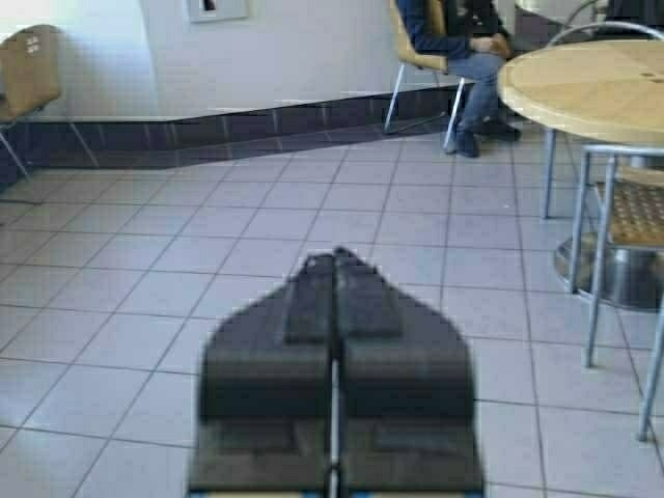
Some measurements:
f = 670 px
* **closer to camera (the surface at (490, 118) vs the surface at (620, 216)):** the surface at (620, 216)
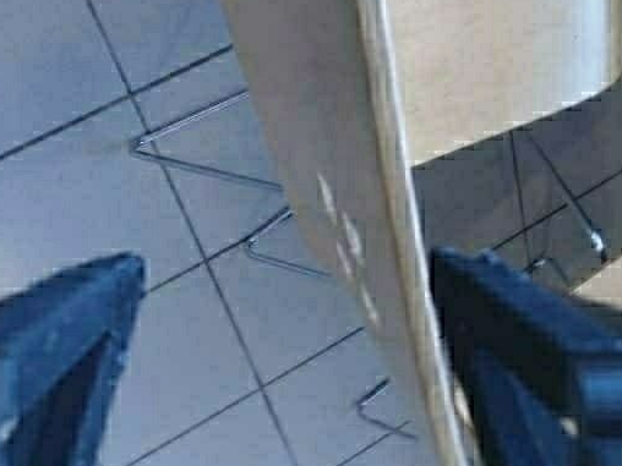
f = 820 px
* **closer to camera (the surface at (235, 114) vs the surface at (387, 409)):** the surface at (235, 114)
